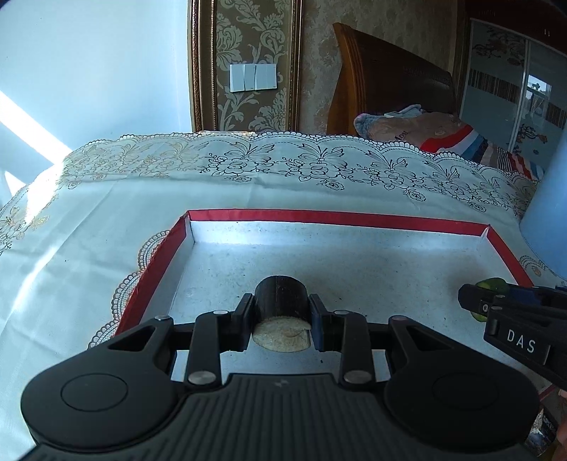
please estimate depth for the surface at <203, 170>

about 14.4 in

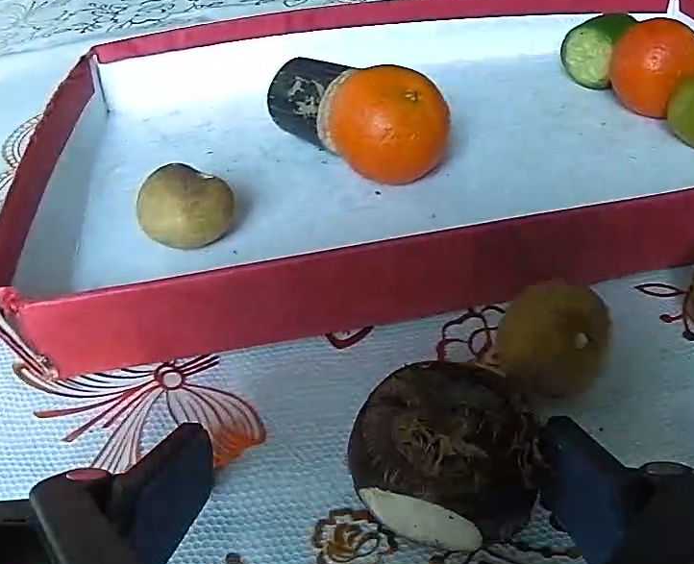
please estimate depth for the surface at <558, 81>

about 12.6 in

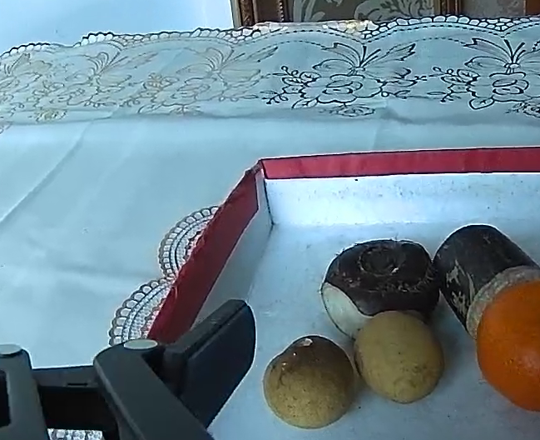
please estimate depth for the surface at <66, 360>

about 9.4 in

